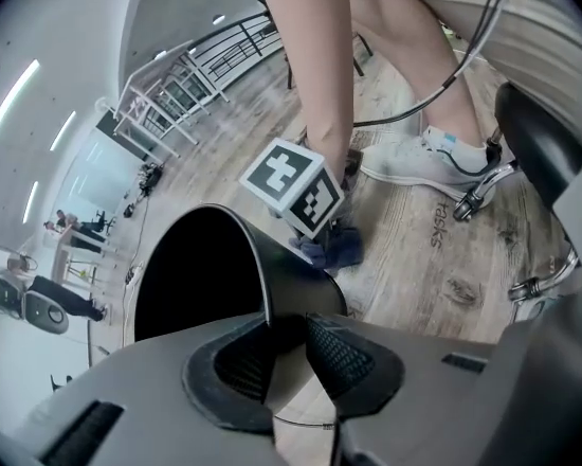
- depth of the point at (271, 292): 9.5 cm
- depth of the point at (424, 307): 21.5 cm
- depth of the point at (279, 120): 67.2 cm
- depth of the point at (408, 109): 38.2 cm
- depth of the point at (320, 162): 13.4 cm
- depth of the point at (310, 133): 17.3 cm
